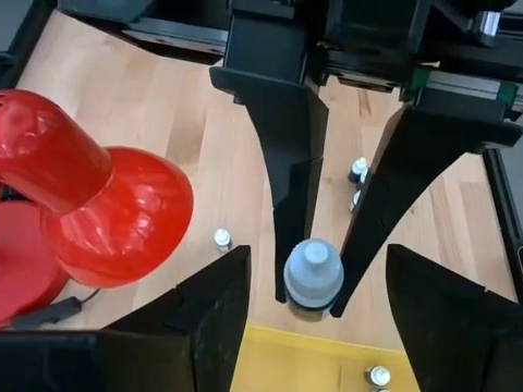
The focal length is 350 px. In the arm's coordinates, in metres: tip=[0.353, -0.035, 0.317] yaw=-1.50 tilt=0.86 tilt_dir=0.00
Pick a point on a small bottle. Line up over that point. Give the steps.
Small bottle: pixel (314, 272)
Spot straight below the gripper: (322, 261)
Gap right in the picture ~ -0.003 m
Gap up in the picture ~ -0.006 m
Picture right, in the arm's axes = (cos(yaw), sin(yaw)) = (cos(-1.50), sin(-1.50)) = (0.071, -0.997)
Picture up, in the arm's axes = (-sin(yaw), cos(yaw)) = (0.997, 0.071)
Move = gap right * picture right + gap up * picture up = -0.003 * (0.071, -0.997) + (-0.006) * (0.997, 0.071) = (-0.006, 0.003) m
Target = tip + move = (0.353, -0.035) + (-0.006, 0.003) = (0.347, -0.032) m
Length of the move = sqrt((-0.006)**2 + 0.003**2) = 0.007 m
Lined up to begin with (within 0.02 m)? 0.007 < 0.02, so yes
